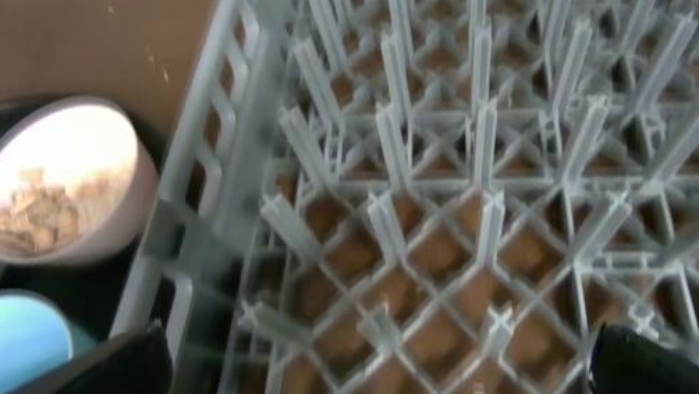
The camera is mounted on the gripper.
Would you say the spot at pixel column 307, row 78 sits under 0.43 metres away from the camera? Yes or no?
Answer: Yes.
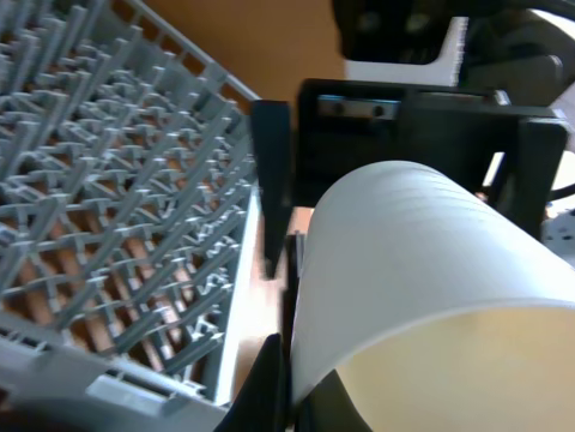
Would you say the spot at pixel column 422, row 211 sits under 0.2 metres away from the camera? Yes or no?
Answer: Yes.
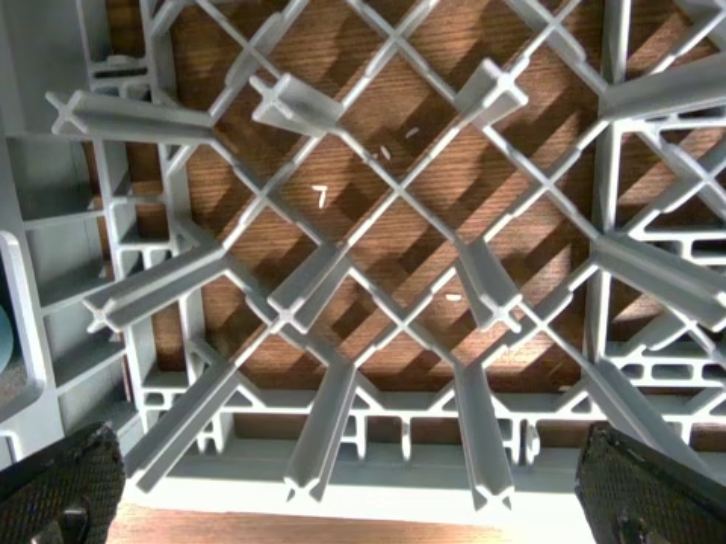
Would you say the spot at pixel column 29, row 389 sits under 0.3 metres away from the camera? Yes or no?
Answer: Yes.
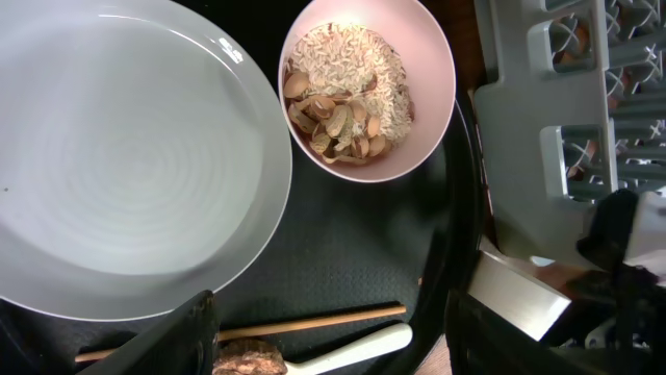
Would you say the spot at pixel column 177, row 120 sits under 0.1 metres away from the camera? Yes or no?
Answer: No.
